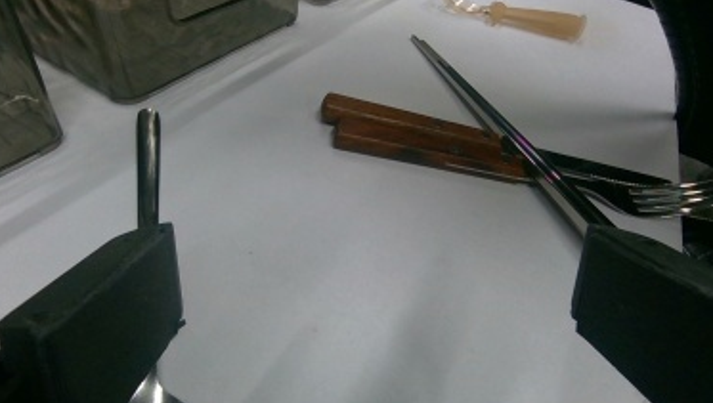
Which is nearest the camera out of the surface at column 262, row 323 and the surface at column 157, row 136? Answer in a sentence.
Comparing how far the surface at column 262, row 323 and the surface at column 157, row 136 are from the camera, the nearer is the surface at column 262, row 323.
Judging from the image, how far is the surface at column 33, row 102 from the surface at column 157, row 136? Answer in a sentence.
The vector from the surface at column 33, row 102 to the surface at column 157, row 136 has a length of 4.9 cm.
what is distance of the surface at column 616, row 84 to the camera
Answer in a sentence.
Judging by eye, the surface at column 616, row 84 is 32.7 cm from the camera.
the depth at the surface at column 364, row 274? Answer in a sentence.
The surface at column 364, row 274 lies at roughly 16.3 cm from the camera.
